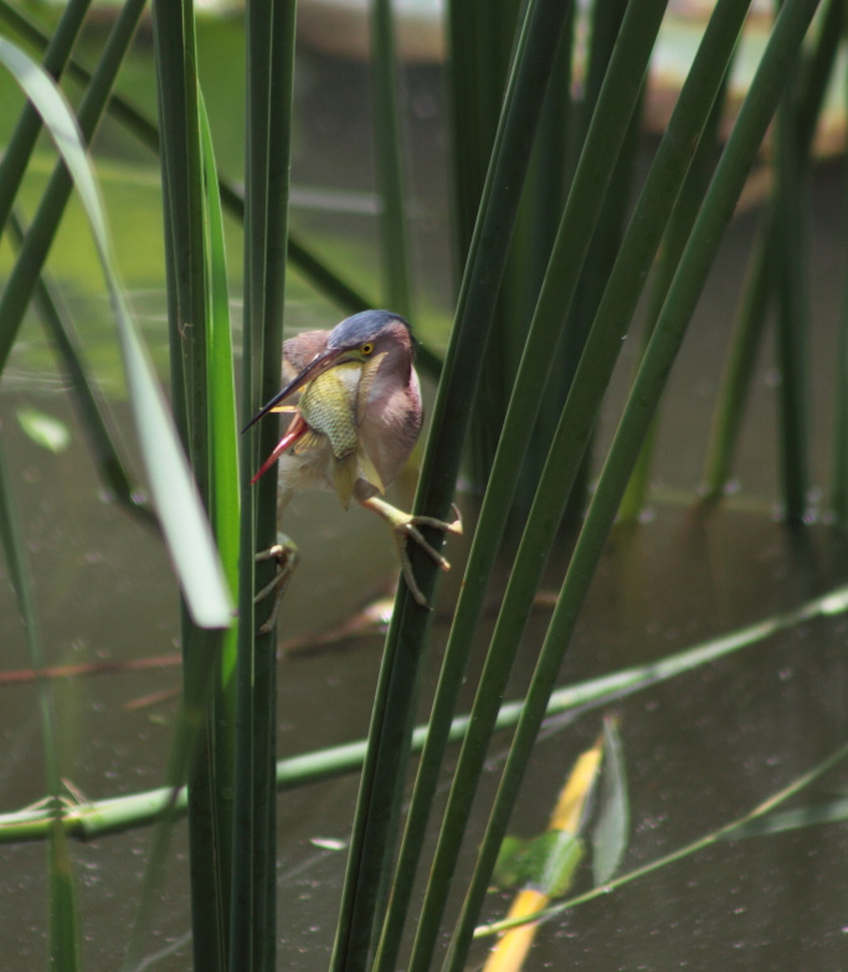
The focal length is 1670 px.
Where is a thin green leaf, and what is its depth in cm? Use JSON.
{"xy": [611, 808], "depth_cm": 72.8}
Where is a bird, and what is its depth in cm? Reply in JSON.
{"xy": [350, 430], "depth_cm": 57.8}
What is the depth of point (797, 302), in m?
0.943
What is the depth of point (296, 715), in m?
0.798
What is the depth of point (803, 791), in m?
0.746
